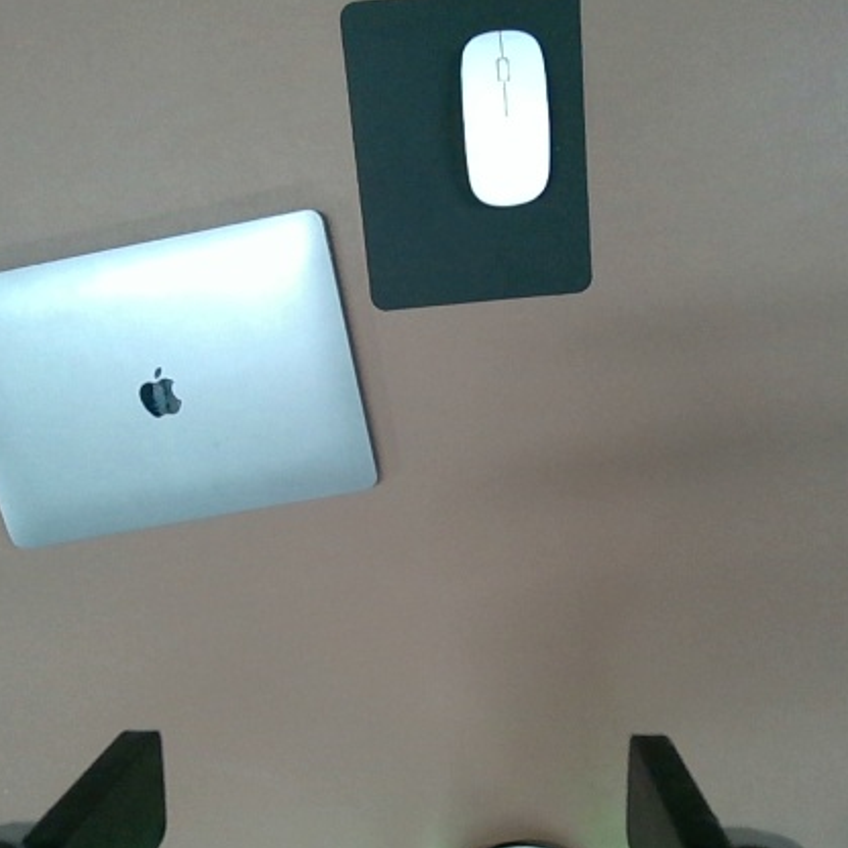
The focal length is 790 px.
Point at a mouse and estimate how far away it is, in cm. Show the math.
Pixel: (504, 70)
Opposite edges: (463, 121), (548, 116)
Span in the image = √((548 − 463)² + (121 − 116)²) = 85 px
True span ≈ 5.8 cm
Depth = focal length × true span / span in the image = 790 × 5.8 / 85 = 53.9 cm
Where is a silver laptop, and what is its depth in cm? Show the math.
Pixel: (160, 382)
Opposite edges: (124, 249), (179, 521)
Span in the image = √((179 − 124)² + (521 − 249)²) = 278 px
True span ≈ 21.0 cm
Depth = focal length × true span / span in the image = 790 × 21.0 / 278 = 59.7 cm
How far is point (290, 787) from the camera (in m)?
0.704
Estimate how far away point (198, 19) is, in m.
0.538
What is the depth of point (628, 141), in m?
0.559
